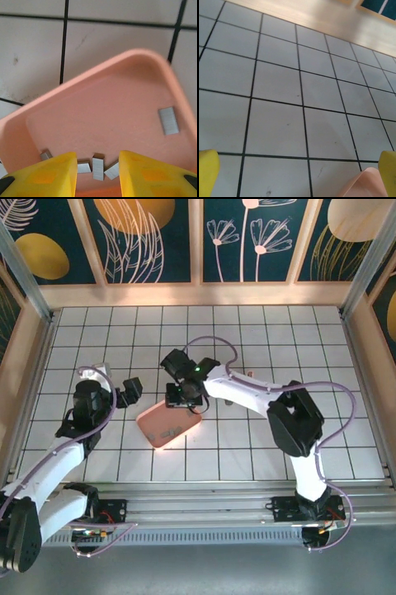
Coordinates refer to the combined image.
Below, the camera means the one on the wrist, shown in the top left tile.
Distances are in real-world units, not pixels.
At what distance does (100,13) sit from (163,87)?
8.5cm

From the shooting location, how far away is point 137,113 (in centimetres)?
15.1

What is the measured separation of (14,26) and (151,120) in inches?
6.84

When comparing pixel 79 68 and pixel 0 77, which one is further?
pixel 0 77

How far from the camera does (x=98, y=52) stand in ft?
0.501

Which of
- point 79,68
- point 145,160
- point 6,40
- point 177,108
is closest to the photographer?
point 145,160

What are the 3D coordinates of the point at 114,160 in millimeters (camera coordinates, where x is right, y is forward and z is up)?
(17, 170, -65)

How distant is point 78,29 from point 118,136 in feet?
0.365

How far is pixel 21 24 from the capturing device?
0.172 meters

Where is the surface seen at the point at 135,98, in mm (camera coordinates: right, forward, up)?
(34, 149, 0)

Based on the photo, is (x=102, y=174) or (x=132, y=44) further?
(x=102, y=174)

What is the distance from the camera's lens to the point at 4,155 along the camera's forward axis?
0.165 metres

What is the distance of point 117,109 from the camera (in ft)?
0.514

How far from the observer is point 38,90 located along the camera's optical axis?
184mm

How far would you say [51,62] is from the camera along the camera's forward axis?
0.171m

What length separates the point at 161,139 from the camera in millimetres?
150

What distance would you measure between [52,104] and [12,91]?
0.059 meters

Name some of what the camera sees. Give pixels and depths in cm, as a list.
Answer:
- staples [94,167]: 17.7 cm
